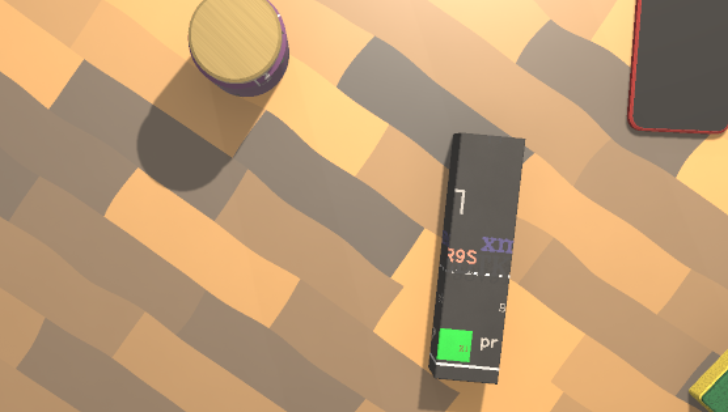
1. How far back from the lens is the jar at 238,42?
554 millimeters
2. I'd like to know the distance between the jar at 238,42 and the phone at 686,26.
332 millimeters
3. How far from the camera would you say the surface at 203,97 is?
660 millimeters
